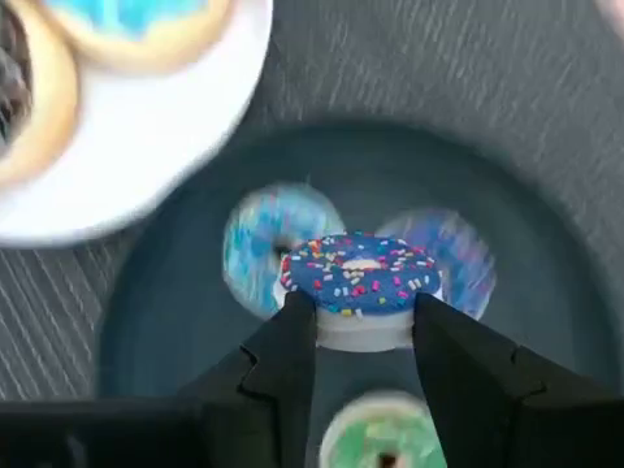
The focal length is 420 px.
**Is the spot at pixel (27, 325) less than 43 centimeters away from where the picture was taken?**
yep

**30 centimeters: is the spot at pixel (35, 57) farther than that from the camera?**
nope

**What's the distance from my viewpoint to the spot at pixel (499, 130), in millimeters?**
It's about 185 millimeters away.

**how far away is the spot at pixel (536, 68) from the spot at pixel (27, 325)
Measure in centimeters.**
The distance is about 25.7 centimeters.

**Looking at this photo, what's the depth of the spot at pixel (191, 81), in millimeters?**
It's roughly 187 millimeters from the lens.

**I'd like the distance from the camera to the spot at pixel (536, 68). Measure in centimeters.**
18.6 centimeters from the camera.

